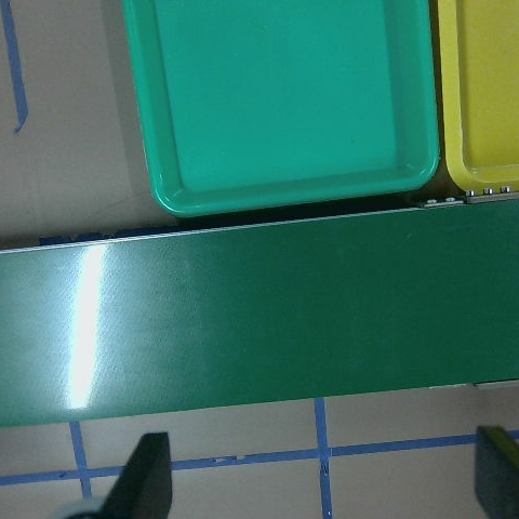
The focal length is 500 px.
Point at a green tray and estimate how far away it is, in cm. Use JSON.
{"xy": [278, 102], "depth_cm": 45.1}
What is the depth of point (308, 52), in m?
0.444
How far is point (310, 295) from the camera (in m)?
0.411
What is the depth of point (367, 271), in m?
0.407
